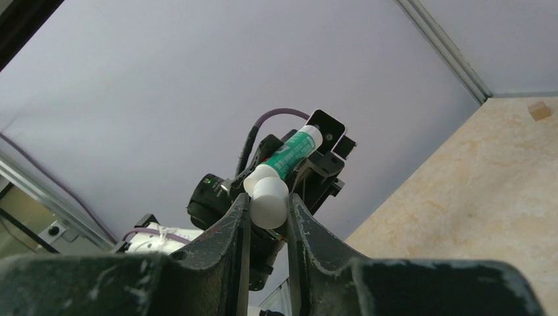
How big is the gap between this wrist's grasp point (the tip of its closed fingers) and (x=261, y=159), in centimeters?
4.2

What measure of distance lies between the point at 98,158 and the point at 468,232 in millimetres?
861

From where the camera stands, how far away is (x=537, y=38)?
0.555 meters

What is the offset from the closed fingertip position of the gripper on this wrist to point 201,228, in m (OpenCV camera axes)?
(-0.092, 0.063, 0.200)

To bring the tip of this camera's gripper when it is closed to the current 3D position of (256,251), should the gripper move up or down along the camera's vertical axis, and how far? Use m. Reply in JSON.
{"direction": "down", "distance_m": 0.088}

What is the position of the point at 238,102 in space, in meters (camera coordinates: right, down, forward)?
(-0.107, -0.151, 0.748)

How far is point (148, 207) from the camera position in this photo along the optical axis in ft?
2.555

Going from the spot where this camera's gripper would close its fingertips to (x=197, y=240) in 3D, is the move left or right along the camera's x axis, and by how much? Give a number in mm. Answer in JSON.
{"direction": "left", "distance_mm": 21}

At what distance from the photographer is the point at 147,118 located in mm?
734

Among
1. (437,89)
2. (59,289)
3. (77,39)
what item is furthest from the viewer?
(437,89)

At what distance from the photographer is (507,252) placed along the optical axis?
43.4cm

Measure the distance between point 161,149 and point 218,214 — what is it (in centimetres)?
50.4

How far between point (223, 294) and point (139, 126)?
2.504 ft

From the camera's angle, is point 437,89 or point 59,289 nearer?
point 59,289

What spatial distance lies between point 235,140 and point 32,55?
1.734 ft

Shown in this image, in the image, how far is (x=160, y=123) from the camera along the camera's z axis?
740 mm

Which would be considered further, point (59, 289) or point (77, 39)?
point (77, 39)

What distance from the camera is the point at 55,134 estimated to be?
72.1cm

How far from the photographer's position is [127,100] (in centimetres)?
72.1

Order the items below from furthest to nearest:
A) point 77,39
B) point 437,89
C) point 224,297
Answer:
point 437,89, point 77,39, point 224,297

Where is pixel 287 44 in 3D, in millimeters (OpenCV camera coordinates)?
(22, -298, 732)

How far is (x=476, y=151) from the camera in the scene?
64.1 cm

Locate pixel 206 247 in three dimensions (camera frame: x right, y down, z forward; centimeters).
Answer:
(-2.0, 2.5, 7.9)

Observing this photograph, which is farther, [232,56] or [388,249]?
[232,56]

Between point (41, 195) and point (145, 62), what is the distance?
1.407 feet

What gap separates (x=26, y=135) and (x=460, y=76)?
115.7cm

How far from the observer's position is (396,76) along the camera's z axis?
30.43 inches
